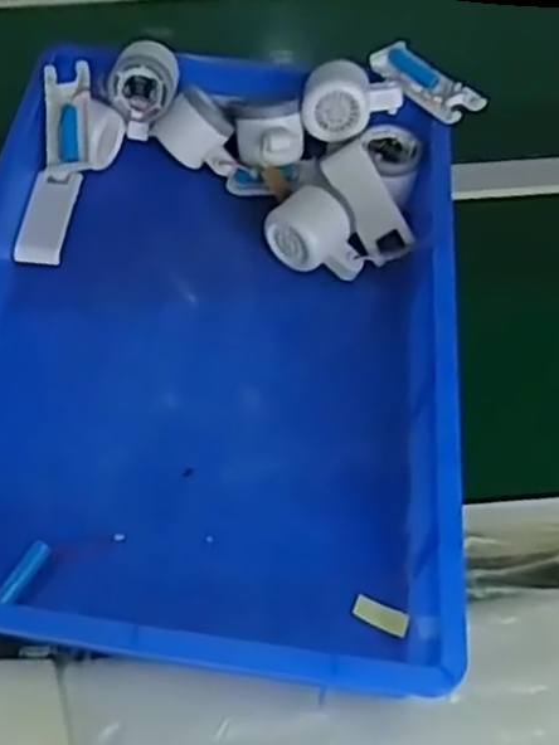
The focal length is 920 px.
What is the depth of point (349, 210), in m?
0.737
